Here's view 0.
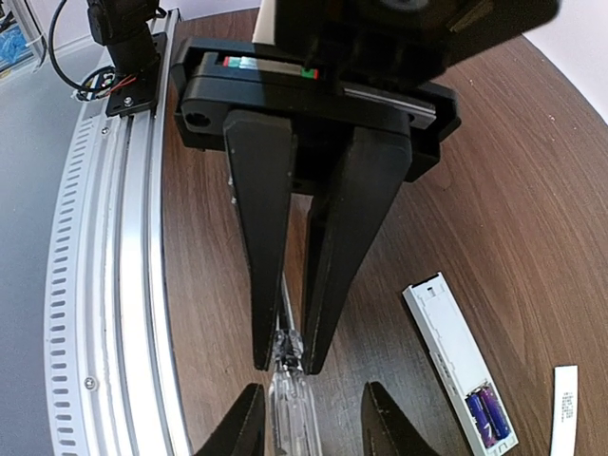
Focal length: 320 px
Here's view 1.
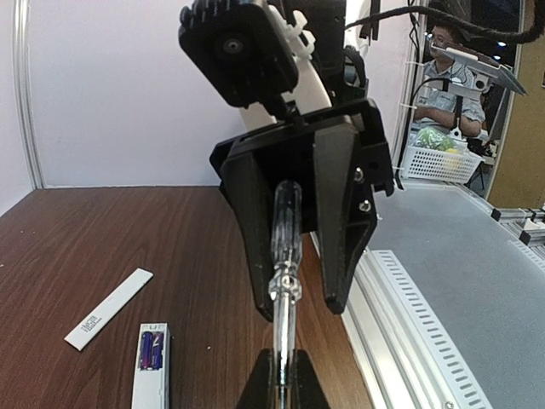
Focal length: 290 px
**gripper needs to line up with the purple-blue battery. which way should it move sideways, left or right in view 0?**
Right.

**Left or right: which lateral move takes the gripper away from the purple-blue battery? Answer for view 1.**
Right.

